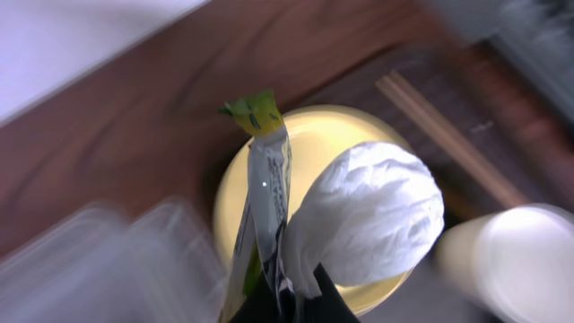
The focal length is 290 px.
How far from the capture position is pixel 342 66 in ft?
1.05

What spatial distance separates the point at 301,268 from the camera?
77 millimetres

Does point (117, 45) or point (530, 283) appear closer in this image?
point (530, 283)

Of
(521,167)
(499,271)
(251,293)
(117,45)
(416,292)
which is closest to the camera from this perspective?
(251,293)

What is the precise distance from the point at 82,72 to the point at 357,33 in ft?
1.04

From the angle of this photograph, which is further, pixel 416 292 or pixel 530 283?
pixel 416 292

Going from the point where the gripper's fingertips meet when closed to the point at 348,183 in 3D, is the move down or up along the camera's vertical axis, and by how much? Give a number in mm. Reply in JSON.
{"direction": "up", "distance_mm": 27}

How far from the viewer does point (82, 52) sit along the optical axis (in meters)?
0.31

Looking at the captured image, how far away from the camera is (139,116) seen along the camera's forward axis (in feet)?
1.04

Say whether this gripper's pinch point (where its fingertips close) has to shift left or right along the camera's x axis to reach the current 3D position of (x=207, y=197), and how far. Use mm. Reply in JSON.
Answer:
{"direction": "left", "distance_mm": 80}

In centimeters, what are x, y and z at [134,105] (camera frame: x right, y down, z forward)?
(-17.1, -6.3, 32.0)

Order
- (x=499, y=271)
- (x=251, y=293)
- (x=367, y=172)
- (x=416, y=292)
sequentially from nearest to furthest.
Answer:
1. (x=251, y=293)
2. (x=367, y=172)
3. (x=499, y=271)
4. (x=416, y=292)

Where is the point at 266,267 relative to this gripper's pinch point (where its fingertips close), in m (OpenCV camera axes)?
(-0.005, -0.008, -0.024)

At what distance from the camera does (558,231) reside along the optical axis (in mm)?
196

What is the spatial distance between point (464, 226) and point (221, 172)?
0.23 m

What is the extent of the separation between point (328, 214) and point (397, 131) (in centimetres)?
23.8

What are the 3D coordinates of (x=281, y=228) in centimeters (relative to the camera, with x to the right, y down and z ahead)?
(-0.2, 1.7, 7.7)

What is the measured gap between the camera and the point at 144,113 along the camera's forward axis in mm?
317

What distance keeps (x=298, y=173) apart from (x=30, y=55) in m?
0.29

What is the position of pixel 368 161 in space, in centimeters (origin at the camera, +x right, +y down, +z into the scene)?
(2.7, 0.0, 10.1)

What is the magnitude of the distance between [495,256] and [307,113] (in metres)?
0.19

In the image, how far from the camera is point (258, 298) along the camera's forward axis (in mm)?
65

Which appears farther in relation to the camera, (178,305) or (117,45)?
(117,45)

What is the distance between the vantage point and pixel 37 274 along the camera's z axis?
27.4 cm

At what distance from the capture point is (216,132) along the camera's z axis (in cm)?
30.9

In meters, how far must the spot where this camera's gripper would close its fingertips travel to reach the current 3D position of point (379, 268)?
0.03

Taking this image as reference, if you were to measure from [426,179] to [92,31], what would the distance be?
346mm
